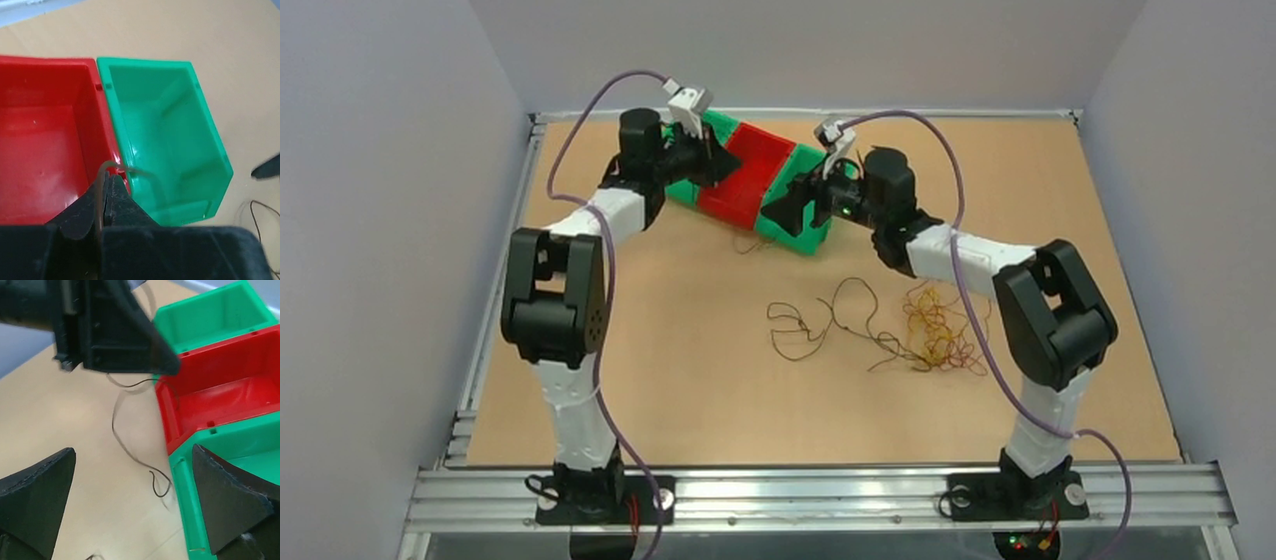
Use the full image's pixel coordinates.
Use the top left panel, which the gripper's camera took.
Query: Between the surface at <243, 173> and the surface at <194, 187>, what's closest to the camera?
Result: The surface at <194, 187>
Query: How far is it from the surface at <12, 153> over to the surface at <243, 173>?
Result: Approximately 0.32 m
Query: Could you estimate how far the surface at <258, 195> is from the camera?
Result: Approximately 0.39 m
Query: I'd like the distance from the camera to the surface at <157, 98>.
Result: Approximately 0.36 m
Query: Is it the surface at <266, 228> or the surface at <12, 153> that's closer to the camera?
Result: The surface at <12, 153>
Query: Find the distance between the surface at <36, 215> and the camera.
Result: Approximately 0.24 m
